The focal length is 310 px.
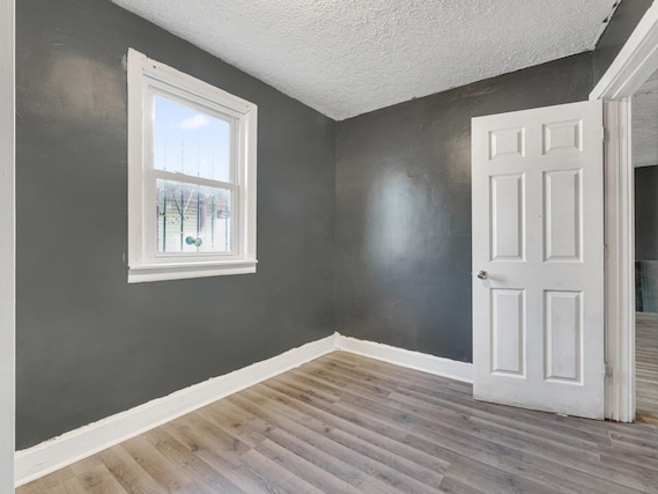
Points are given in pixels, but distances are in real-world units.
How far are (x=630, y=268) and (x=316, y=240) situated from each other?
2.36 meters

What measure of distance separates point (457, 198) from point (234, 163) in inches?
71.1

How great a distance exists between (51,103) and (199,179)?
2.63ft

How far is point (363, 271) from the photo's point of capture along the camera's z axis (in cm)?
313

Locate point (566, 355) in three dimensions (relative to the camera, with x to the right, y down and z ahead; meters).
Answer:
(1.53, 0.70, 1.92)

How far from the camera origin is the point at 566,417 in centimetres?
188

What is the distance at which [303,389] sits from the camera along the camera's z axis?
7.80 ft

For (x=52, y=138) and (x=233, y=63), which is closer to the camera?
(x=52, y=138)

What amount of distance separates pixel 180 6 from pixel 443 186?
2134 millimetres

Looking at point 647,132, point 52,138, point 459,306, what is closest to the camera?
point 52,138

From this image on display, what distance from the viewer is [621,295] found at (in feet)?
5.91

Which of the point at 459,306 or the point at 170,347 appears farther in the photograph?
the point at 459,306

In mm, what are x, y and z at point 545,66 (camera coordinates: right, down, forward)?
(1552, -1292, 2146)

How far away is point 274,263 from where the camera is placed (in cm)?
270

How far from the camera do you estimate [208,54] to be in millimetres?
2208

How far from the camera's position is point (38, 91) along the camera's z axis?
1574 mm

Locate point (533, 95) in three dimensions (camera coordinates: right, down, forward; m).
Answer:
(1.50, -1.11, 2.19)

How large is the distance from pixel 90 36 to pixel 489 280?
2767 mm

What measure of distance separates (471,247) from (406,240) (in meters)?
0.58

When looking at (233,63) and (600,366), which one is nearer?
(600,366)

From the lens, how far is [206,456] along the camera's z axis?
5.43 ft

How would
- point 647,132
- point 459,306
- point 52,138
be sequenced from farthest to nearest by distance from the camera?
point 647,132 > point 459,306 > point 52,138

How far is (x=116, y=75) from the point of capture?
1.80m
